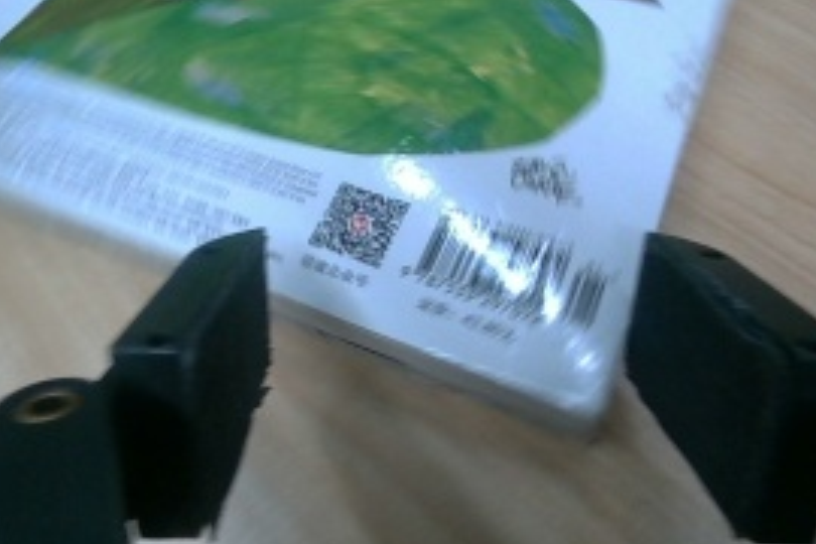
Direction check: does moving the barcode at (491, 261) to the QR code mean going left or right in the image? left
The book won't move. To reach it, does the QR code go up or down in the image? up
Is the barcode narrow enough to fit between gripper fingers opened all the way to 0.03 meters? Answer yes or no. yes
